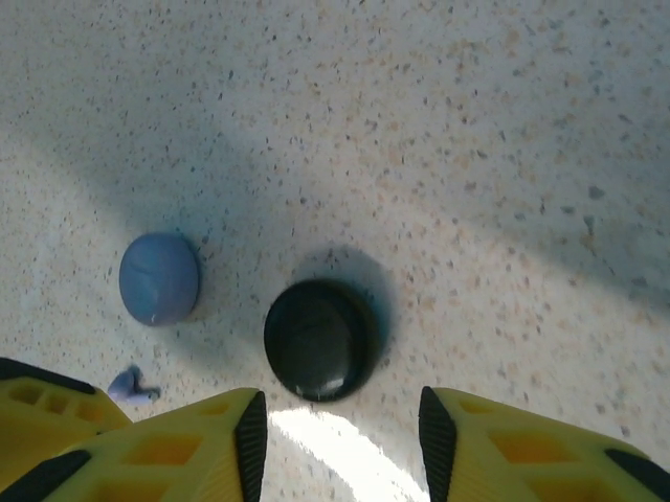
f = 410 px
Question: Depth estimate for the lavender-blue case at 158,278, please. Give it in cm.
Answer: approximately 20.5 cm

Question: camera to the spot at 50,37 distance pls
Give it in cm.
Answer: approximately 29.5 cm

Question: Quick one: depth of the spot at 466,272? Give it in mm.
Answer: approximately 146 mm

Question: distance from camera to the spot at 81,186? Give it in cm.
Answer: approximately 27.1 cm

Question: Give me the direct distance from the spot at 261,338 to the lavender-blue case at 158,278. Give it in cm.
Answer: approximately 6.2 cm

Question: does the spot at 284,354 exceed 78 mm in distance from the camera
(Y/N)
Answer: Y

